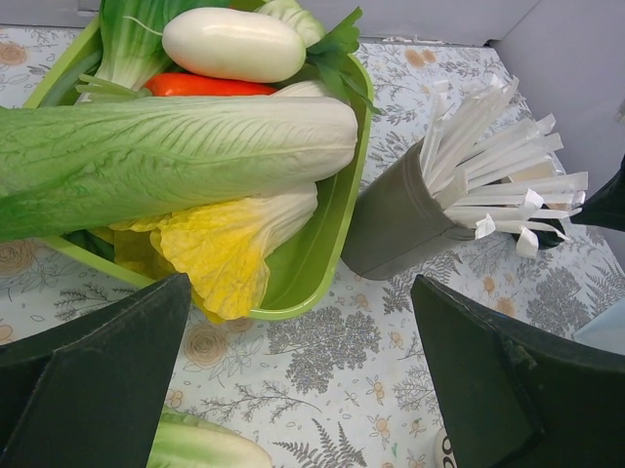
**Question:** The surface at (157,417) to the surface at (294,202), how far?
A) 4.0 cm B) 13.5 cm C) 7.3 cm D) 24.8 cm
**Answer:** D

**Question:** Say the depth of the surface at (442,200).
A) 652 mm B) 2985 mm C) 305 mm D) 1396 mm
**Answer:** C

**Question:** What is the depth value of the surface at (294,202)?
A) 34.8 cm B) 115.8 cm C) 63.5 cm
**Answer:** A

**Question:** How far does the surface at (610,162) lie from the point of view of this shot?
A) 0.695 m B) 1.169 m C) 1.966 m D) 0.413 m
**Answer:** A

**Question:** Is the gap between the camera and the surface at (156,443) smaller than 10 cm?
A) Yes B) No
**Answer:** B

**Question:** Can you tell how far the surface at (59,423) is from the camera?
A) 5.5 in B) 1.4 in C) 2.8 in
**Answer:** C

